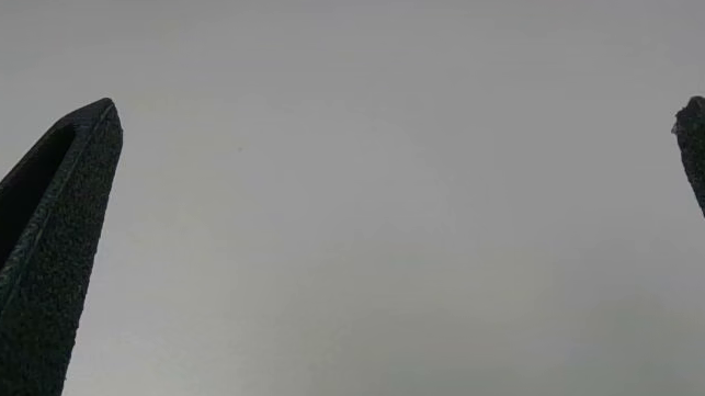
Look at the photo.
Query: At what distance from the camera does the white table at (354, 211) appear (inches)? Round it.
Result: 12
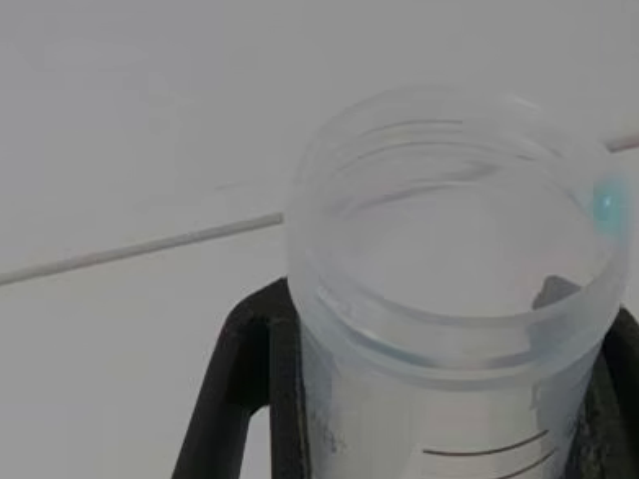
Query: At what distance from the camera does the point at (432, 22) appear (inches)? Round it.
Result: 18
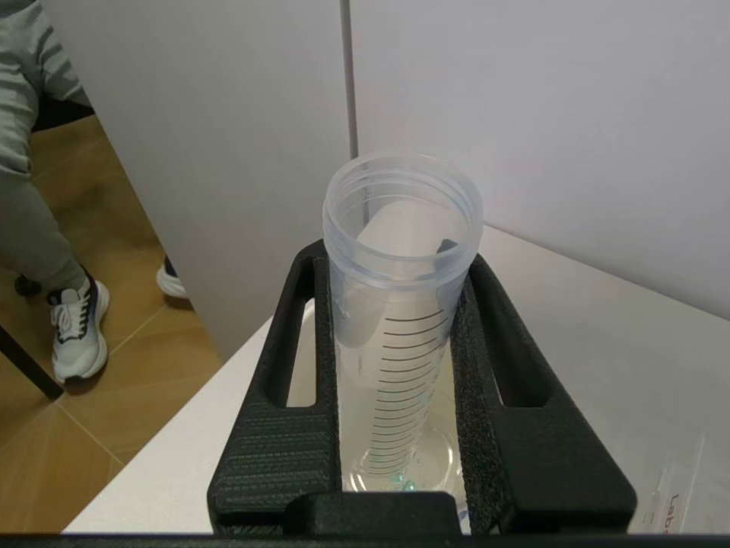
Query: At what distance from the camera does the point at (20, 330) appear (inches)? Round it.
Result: 48
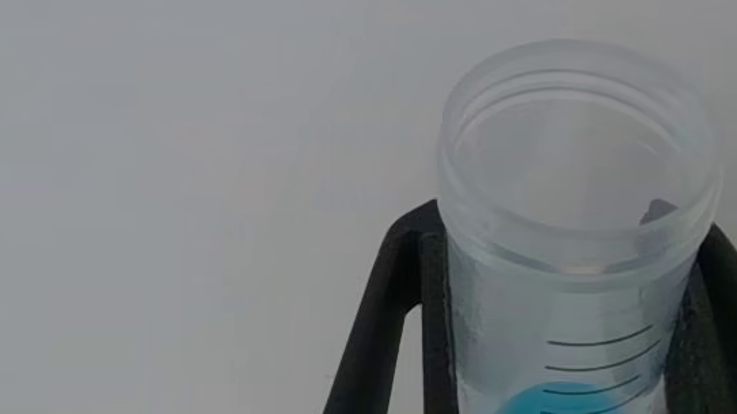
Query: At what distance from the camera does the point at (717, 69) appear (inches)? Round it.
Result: 15
